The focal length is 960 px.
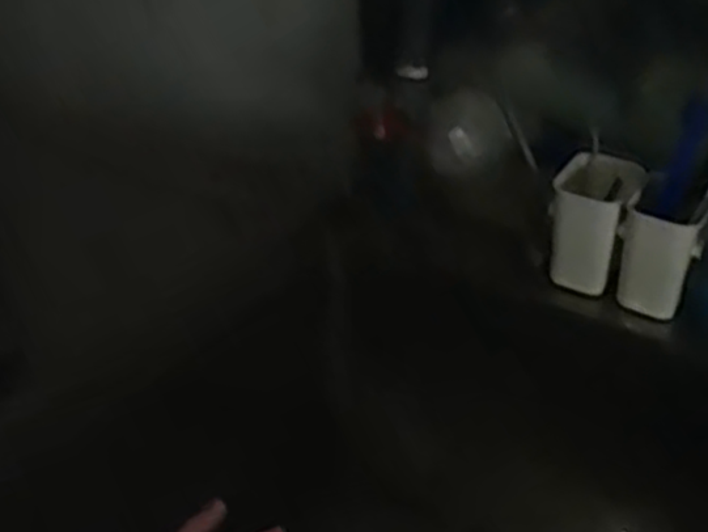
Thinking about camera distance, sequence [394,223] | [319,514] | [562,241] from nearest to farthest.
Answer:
[562,241], [394,223], [319,514]

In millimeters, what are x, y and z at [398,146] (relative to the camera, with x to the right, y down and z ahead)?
(47, -127, 1013)

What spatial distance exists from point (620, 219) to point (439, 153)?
21.4 cm

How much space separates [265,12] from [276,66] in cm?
10.3

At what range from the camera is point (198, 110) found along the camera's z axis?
4.502 feet

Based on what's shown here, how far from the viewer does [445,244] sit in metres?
1.034

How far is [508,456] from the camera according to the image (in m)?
1.101

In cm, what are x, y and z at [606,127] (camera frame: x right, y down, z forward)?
(26.8, -14.6, 100.1)

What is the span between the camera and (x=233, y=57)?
1262 mm

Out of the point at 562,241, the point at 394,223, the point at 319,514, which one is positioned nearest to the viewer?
the point at 562,241

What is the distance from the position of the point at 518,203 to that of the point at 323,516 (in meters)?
0.467

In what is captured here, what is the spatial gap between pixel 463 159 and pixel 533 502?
16.29 inches

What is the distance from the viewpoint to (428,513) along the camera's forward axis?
3.776 ft

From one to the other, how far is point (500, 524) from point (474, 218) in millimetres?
378

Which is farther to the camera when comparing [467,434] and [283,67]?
[283,67]

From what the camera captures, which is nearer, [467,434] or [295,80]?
[467,434]

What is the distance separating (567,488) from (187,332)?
624mm

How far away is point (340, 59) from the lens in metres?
1.211

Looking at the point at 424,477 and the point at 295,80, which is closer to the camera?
the point at 424,477

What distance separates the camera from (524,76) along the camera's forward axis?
1147 millimetres

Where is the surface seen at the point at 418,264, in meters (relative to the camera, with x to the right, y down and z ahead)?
(0.071, -0.002, 1.051)

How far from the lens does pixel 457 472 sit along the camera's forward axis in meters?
1.127

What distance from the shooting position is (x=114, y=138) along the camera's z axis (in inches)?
57.37
